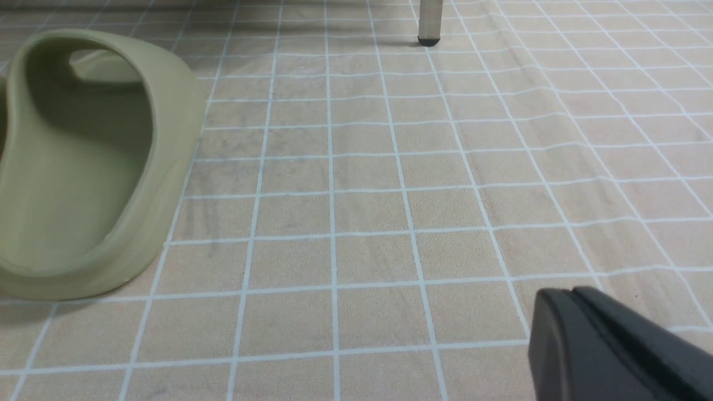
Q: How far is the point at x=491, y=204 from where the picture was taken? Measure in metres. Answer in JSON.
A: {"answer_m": 0.331}
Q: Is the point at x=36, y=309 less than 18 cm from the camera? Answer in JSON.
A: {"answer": false}
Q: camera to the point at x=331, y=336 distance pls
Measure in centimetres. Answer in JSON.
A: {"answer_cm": 25.8}
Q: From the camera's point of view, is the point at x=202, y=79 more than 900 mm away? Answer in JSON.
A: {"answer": false}
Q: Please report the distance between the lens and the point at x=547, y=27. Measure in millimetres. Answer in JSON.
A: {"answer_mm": 524}
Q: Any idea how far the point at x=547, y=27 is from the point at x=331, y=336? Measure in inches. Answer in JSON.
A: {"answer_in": 16.6}
